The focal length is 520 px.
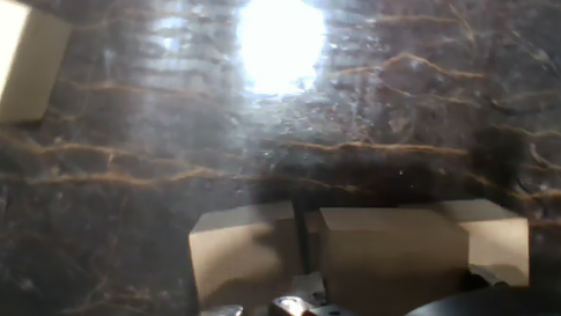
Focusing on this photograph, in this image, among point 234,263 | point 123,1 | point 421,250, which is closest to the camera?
point 421,250

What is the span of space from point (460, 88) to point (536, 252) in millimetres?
100

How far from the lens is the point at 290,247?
0.766ft

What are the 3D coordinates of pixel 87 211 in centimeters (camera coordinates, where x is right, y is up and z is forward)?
(-10.2, -2.8, 28.0)

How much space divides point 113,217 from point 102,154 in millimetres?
34

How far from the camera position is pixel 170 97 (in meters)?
0.275

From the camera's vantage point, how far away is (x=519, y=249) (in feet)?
0.768

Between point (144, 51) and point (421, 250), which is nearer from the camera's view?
point (421, 250)

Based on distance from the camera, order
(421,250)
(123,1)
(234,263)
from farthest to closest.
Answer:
(123,1) > (234,263) > (421,250)

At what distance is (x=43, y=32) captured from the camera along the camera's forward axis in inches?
9.51

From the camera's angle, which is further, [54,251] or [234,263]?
[54,251]

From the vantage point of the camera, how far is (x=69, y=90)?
0.274m

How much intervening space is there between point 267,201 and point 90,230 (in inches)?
3.73

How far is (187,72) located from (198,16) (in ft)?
0.094

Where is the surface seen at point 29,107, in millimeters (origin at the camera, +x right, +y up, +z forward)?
(-120, 24, 255)

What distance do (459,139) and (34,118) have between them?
21.8 cm

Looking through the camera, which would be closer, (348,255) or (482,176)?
(348,255)

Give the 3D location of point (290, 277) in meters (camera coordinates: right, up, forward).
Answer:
(0.005, -0.054, 0.235)

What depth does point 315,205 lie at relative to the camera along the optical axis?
0.922 feet

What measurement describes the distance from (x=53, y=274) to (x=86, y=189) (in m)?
0.050

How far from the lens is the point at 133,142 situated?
0.277 m

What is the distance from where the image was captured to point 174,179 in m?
0.279

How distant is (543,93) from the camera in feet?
0.903
